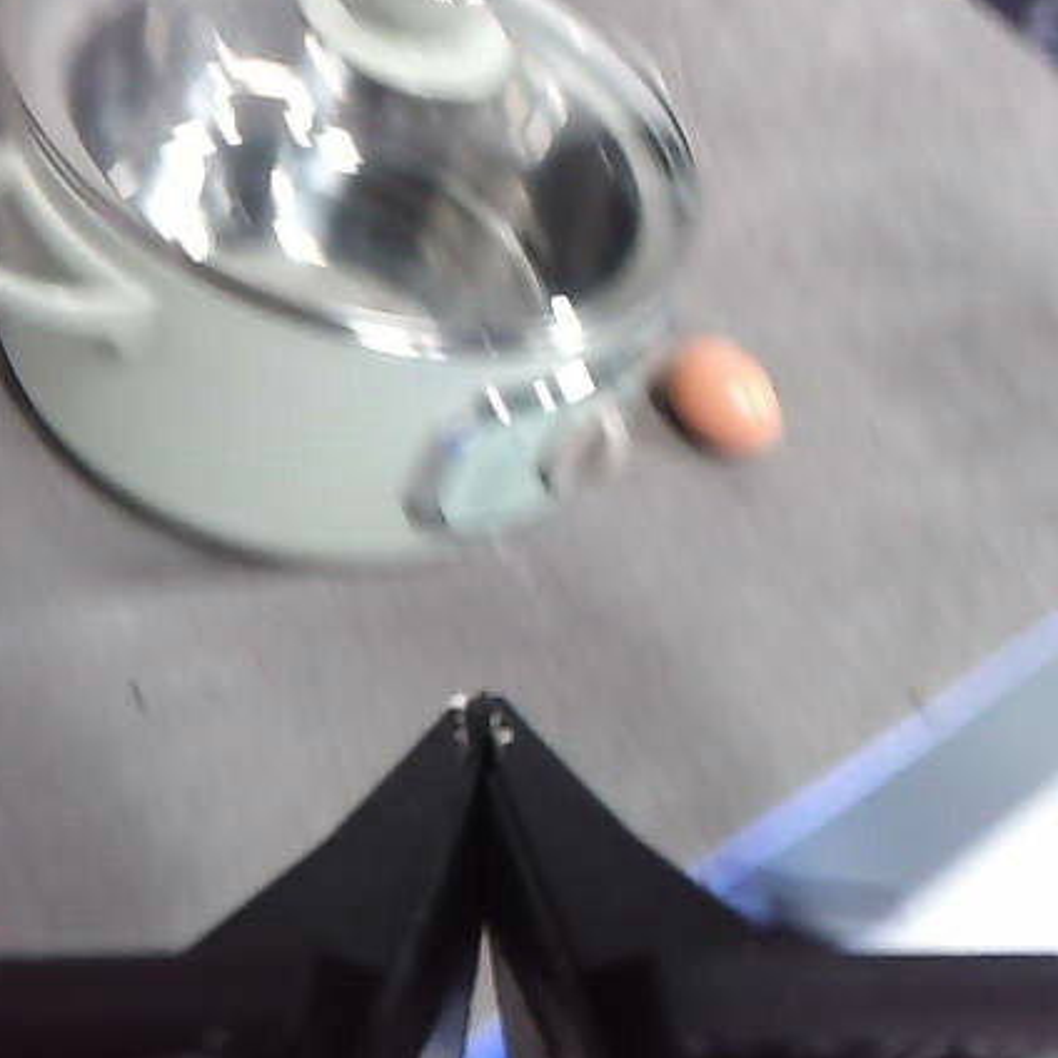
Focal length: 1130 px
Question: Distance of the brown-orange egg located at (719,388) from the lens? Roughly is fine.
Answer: 54 cm.

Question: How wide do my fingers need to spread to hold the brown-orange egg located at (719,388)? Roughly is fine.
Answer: 6 cm.

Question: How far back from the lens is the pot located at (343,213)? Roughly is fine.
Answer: 50 cm.

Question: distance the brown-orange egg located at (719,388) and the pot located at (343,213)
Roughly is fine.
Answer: 19 cm.

